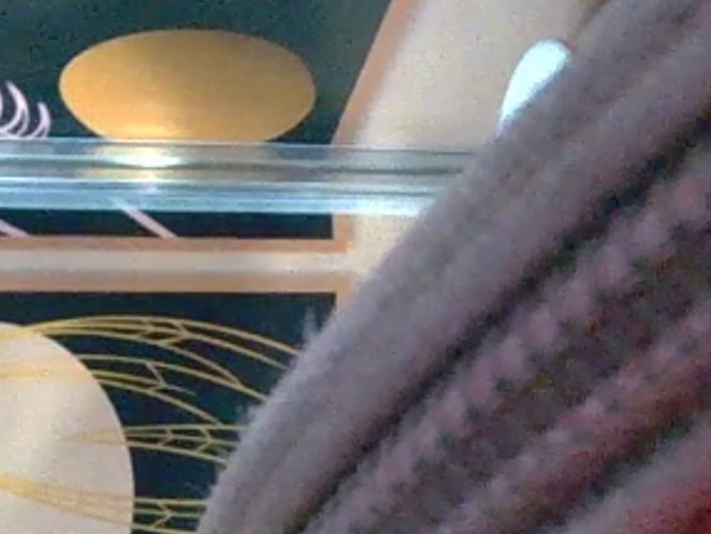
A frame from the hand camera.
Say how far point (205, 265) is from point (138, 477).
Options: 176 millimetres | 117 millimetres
176 millimetres
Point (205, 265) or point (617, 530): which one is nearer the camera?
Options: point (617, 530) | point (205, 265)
point (617, 530)
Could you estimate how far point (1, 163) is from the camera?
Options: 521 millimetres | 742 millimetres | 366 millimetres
742 millimetres
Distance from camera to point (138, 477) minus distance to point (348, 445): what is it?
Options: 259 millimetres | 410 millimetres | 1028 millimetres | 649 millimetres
649 millimetres
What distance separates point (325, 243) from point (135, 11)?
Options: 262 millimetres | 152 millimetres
262 millimetres
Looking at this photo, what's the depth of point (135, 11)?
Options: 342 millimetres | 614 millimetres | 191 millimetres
614 millimetres
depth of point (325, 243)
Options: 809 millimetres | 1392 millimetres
809 millimetres
